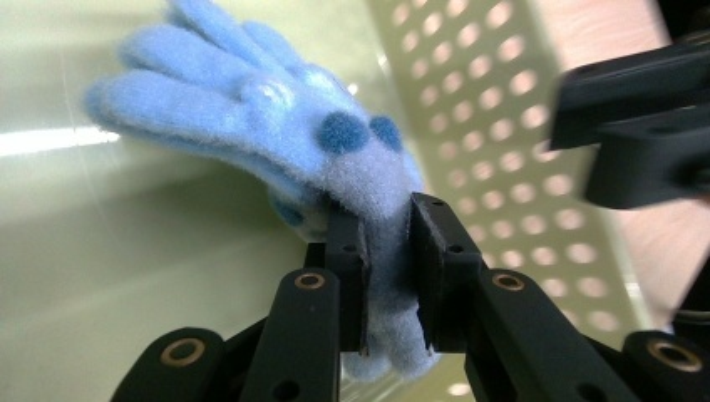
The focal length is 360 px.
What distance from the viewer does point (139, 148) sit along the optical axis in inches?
5.30

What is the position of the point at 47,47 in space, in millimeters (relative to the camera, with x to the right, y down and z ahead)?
(-106, -53, 124)

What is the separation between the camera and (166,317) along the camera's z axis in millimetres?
131

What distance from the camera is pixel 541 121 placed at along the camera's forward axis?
150 mm

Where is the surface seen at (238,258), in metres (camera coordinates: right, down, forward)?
(-0.048, 0.023, 0.148)

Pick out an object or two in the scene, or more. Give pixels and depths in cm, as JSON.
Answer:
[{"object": "fuzzy blue knit glove", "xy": [277, 126], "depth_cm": 8.5}]

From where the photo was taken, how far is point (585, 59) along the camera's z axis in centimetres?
35.4

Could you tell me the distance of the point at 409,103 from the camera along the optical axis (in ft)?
0.66

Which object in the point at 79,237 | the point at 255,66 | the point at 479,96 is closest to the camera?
the point at 255,66

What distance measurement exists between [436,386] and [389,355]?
0.312 feet

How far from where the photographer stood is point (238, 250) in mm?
149

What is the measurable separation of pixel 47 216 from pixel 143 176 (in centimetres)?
3.1

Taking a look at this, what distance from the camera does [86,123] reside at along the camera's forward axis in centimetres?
12.7

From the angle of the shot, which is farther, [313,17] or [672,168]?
[313,17]

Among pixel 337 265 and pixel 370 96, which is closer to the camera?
pixel 337 265

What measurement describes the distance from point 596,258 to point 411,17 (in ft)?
0.46

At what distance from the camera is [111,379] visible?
12.0 cm

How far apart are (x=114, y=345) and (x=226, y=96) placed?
0.10m
